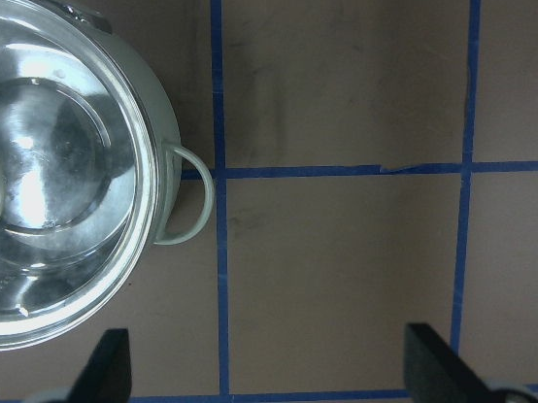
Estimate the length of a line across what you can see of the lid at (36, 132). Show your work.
Actual size ≈ 23.1 cm
Edges: (36, 2), (36, 342)
Apparent size = 342 - 2 = 340 px
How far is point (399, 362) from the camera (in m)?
0.463
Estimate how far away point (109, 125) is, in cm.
34.2
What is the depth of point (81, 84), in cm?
33.7
